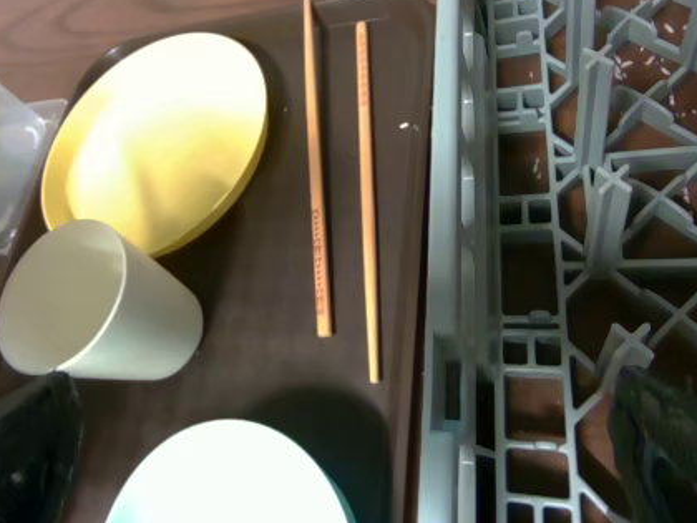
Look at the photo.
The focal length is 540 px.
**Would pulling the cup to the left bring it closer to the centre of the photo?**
no

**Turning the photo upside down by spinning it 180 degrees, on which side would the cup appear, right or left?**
right

